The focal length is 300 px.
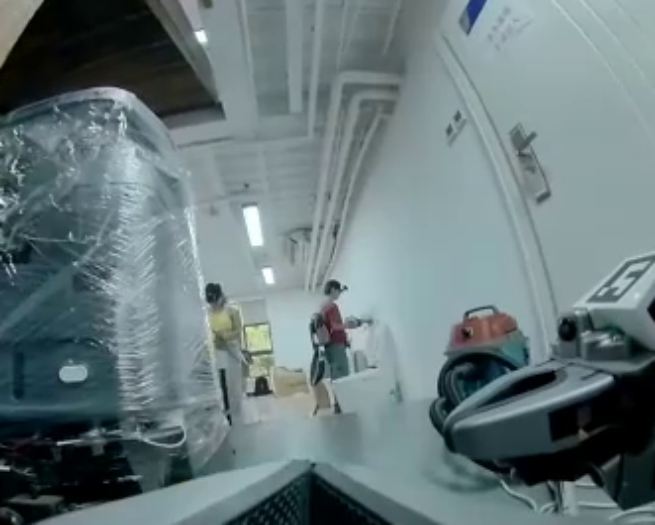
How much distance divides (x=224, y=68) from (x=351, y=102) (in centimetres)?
98.5

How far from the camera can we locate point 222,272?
480.1cm

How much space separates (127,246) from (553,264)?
1.395m

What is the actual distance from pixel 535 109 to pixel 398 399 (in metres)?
2.601

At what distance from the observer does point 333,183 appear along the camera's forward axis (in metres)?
3.496

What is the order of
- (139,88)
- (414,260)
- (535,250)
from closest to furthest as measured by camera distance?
1. (535,250)
2. (139,88)
3. (414,260)

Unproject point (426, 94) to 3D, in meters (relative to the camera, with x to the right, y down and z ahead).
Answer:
(0.650, -1.124, 1.873)

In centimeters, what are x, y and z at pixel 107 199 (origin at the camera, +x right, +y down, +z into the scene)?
(-43.6, -14.4, 52.1)

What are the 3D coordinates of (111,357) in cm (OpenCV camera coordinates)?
(-38.2, 15.5, 43.2)

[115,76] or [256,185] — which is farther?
[256,185]

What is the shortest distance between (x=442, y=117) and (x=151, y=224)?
1766mm

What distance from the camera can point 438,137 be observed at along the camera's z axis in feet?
6.042

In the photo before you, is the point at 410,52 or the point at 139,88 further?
the point at 410,52

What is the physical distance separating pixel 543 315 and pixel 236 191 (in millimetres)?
3590

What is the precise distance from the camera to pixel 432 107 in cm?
183.6

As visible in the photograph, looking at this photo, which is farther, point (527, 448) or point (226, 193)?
point (226, 193)

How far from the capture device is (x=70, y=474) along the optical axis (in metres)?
0.340

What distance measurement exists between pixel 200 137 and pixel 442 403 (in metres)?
2.739

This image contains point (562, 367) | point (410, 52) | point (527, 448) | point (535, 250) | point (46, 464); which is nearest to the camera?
point (527, 448)

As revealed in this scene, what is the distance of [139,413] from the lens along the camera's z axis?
421 mm

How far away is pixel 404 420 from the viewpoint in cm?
138.0

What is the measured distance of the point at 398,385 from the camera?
2869 millimetres

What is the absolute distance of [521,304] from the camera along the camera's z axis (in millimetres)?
1256
